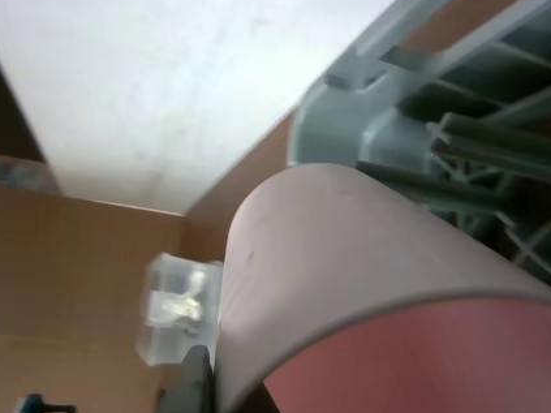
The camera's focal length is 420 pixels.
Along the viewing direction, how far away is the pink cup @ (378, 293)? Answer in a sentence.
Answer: As far as I can tell, the pink cup @ (378, 293) is 71 millimetres from the camera.
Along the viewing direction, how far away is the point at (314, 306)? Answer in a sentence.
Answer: As far as I can tell, the point at (314, 306) is 74 millimetres from the camera.
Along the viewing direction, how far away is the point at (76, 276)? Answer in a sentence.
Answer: As far as I can tell, the point at (76, 276) is 1140 millimetres from the camera.
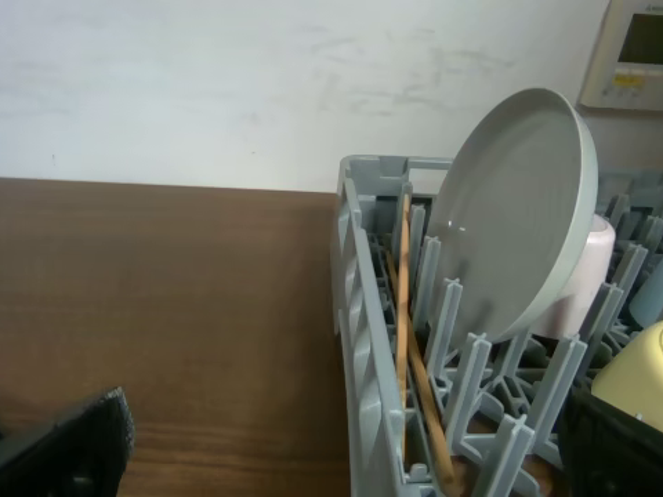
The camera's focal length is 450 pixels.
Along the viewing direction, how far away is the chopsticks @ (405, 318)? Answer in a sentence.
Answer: As far as I can tell, the chopsticks @ (405, 318) are 322 millimetres from the camera.
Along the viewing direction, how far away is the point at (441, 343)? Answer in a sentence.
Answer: As far as I can tell, the point at (441, 343) is 302 millimetres from the camera.
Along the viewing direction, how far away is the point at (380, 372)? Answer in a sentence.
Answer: As far as I can tell, the point at (380, 372) is 198 millimetres from the camera.
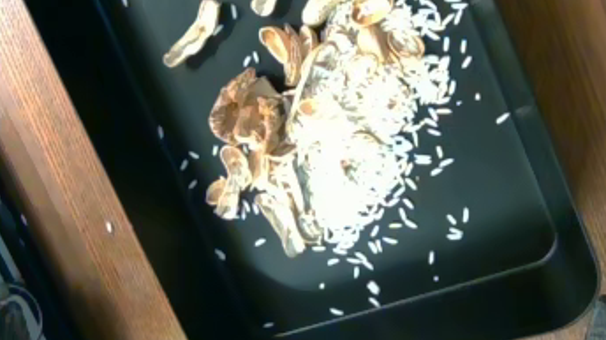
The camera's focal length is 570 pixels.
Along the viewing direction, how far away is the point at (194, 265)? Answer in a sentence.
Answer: As far as I can tell, the point at (194, 265) is 300 millimetres from the camera.
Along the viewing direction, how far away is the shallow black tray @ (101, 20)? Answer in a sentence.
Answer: As far as I can tell, the shallow black tray @ (101, 20) is 287 millimetres from the camera.
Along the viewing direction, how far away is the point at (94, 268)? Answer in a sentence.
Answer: As far as I can tell, the point at (94, 268) is 337 millimetres from the camera.
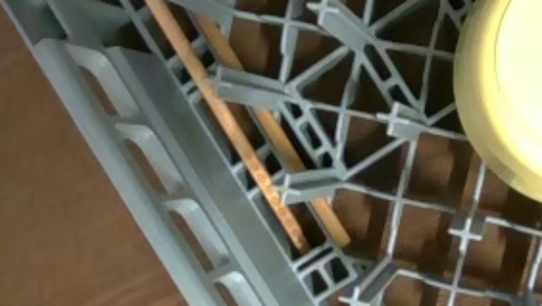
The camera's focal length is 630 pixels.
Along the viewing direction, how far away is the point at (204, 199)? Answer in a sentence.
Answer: As far as I can tell, the point at (204, 199) is 304 millimetres from the camera.
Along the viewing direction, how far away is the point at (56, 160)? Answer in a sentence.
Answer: As far as I can tell, the point at (56, 160) is 408 millimetres from the camera.
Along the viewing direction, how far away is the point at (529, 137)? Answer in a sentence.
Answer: As far as I can tell, the point at (529, 137) is 223 millimetres from the camera.
